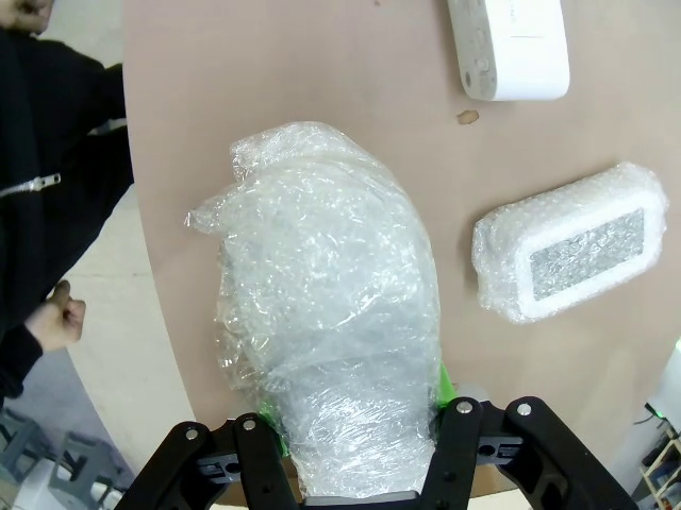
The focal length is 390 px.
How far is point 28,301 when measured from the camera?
0.286 metres

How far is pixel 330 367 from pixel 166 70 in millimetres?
230

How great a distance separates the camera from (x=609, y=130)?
244mm

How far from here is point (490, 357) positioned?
33.6 cm

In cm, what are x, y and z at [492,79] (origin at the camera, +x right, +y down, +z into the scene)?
(8.0, -9.5, 17.6)

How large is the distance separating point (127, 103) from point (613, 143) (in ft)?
1.233

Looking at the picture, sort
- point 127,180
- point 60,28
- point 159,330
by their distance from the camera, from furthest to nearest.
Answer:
point 159,330, point 60,28, point 127,180

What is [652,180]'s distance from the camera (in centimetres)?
22.3

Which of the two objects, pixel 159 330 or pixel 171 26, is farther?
pixel 159 330

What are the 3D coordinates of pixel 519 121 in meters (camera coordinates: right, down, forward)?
(0.130, -0.099, 0.244)

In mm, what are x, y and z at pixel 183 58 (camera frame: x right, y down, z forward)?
(-104, -135, 220)

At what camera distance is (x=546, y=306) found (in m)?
0.252

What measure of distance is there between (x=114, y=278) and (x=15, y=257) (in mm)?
1167

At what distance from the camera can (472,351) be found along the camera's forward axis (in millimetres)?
332

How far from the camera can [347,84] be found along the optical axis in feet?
0.766

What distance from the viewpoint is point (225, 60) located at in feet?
0.731

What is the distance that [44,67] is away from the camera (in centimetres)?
26.9

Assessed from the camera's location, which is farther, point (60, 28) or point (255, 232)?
point (60, 28)

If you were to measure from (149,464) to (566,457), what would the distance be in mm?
105

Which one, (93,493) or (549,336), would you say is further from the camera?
(93,493)

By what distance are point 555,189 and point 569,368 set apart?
0.679ft

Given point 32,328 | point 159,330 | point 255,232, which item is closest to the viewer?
point 255,232

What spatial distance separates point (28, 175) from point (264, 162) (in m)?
0.278
